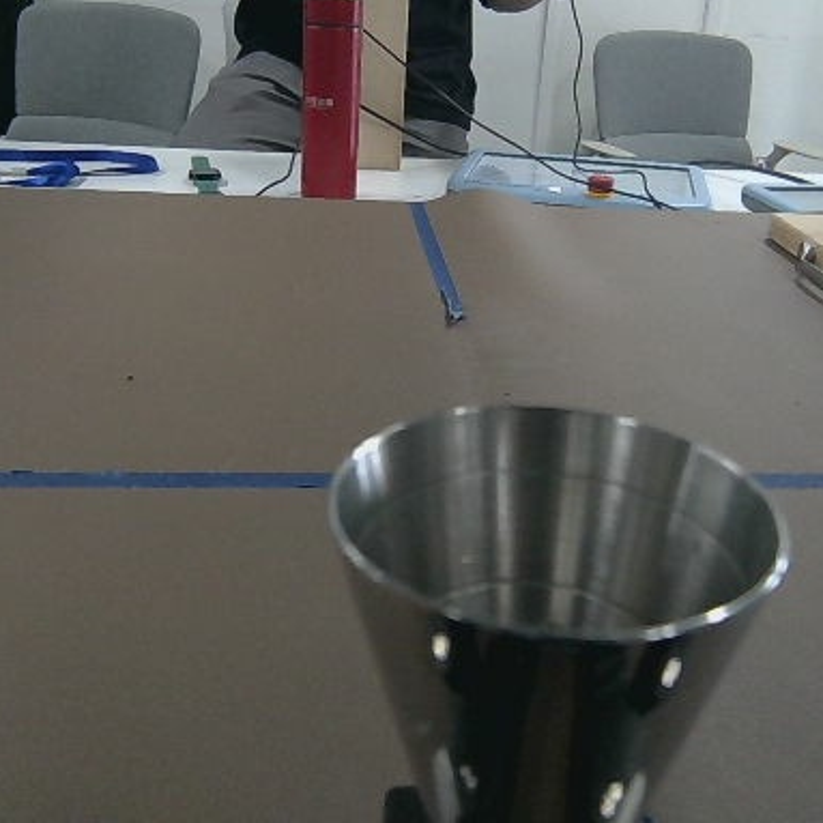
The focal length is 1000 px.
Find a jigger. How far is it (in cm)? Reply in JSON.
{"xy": [559, 566], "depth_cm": 18.3}
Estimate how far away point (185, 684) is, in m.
0.246
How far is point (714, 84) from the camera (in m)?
2.459
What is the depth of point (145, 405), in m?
0.389
